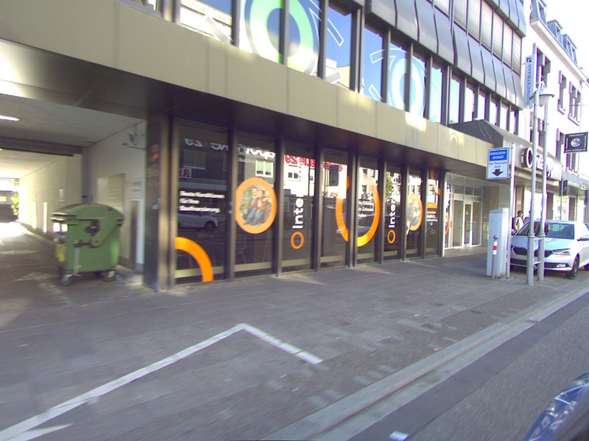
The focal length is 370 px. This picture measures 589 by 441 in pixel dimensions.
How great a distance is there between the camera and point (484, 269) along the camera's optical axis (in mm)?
10200

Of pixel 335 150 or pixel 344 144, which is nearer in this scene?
pixel 344 144

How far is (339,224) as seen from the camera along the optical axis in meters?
9.50

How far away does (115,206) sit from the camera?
6644mm

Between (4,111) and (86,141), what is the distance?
2.87m

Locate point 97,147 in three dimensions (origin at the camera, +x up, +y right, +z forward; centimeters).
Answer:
(179, -503, 899)

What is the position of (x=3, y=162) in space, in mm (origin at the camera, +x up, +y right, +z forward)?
(2310, -11969, 14294)

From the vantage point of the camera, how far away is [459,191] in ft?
57.2

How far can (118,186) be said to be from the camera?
7713 mm

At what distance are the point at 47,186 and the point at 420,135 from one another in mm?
14175

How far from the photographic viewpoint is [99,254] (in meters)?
6.54

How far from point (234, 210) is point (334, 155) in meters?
4.07

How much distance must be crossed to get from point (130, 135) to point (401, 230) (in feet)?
26.7

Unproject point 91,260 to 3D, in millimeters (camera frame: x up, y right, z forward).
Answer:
(-690, -3694, 6449)

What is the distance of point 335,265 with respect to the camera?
9326 mm

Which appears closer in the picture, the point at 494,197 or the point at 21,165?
the point at 21,165

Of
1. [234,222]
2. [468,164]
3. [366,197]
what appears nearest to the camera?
[234,222]

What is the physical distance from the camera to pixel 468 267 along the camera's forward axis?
10.4 metres

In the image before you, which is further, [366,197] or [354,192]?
[366,197]

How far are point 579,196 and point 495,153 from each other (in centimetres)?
2307

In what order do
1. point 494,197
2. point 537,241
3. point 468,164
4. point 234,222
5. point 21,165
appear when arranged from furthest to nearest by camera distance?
point 494,197
point 21,165
point 468,164
point 537,241
point 234,222

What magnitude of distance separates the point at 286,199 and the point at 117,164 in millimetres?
4146

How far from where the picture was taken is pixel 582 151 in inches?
1065
